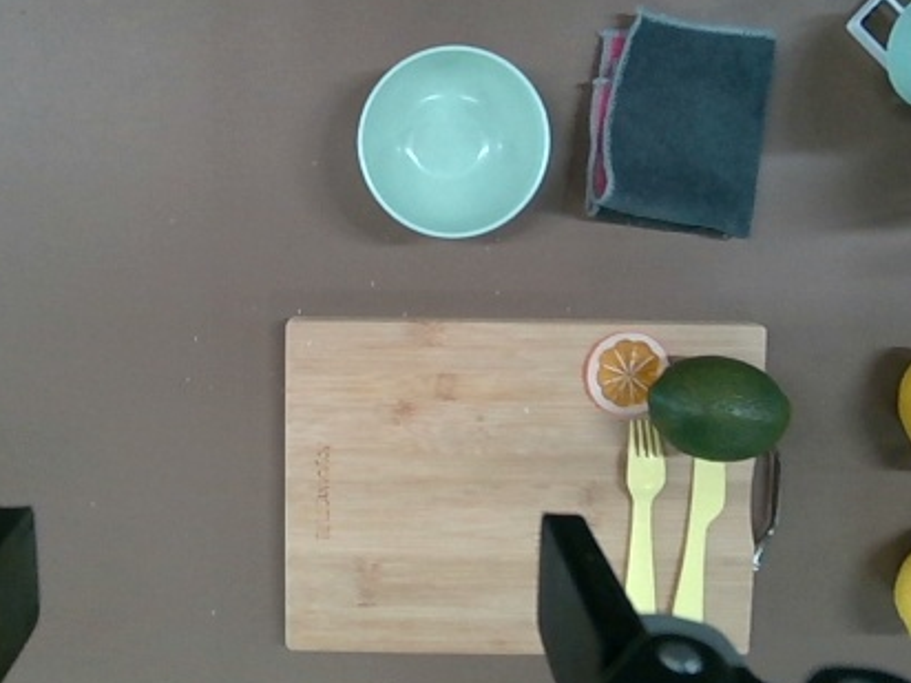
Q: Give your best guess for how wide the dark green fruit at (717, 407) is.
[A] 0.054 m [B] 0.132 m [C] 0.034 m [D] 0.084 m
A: D
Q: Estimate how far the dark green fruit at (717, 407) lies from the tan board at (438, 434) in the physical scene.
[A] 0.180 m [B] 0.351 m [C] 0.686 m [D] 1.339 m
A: A
